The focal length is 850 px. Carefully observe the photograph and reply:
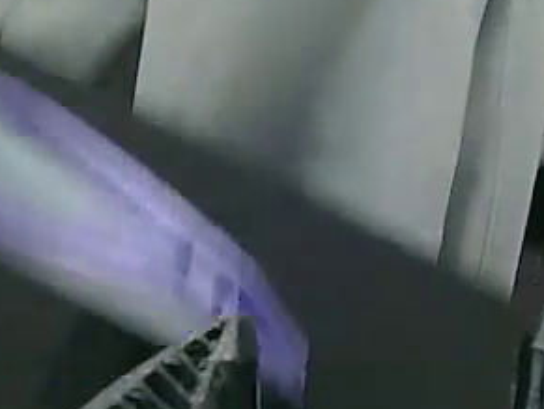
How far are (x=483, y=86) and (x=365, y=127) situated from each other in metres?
0.103

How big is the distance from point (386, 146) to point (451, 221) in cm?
10.7

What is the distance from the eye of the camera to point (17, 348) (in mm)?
384

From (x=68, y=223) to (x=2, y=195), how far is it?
0.065ft

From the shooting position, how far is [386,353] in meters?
0.422

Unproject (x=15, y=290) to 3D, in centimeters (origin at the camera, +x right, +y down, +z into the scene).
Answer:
(-12.1, 4.0, 40.9)

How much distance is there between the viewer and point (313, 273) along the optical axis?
0.457 metres

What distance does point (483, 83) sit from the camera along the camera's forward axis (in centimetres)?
68.9

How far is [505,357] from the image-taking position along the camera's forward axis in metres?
0.436

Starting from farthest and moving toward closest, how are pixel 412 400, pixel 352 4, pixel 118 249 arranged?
pixel 352 4, pixel 412 400, pixel 118 249

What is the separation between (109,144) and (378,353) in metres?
0.206

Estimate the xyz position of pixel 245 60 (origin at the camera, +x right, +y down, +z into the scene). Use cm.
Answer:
(-2.2, -12.1, 71.2)

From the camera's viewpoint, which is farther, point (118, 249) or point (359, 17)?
point (359, 17)

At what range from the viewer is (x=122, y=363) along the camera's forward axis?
1.271 feet

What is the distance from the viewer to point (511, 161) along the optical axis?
28.38 inches

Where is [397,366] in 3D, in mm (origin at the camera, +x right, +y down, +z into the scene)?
(62, 80, 417)

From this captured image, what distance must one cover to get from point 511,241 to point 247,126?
0.866 ft

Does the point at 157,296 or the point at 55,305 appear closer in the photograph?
the point at 157,296

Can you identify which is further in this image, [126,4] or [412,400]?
[126,4]

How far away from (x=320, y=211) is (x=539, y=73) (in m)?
0.291

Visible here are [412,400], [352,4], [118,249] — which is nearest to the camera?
[118,249]

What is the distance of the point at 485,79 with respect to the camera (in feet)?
2.253

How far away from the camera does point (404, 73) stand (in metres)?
0.677
